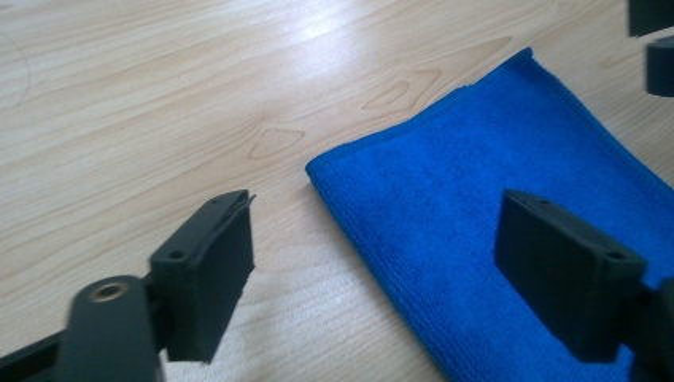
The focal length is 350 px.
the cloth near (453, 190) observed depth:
164 mm
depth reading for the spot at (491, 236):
154 mm
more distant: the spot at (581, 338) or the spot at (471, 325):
the spot at (471, 325)
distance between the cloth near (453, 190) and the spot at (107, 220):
155 mm
